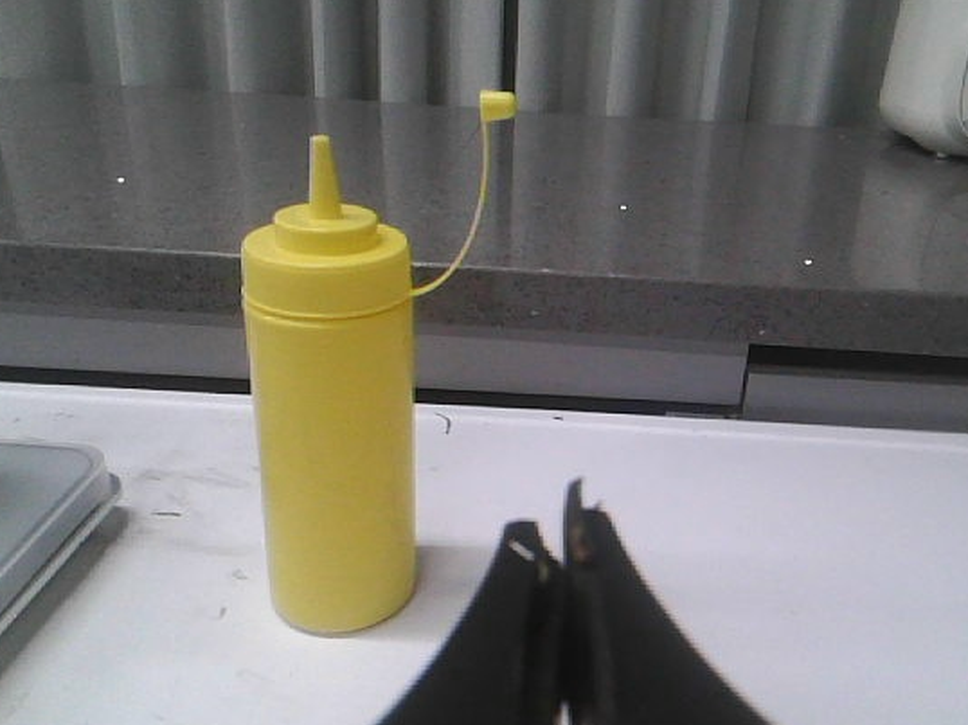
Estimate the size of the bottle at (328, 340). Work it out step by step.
True size ≈ 19.9 cm
Opposite edges: (319, 135), (343, 631)
Size in pixels = √((343 - 319)² + (631 - 135)²) = 497 px
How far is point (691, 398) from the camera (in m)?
0.57
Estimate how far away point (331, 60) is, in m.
1.08
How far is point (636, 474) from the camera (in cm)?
49.8
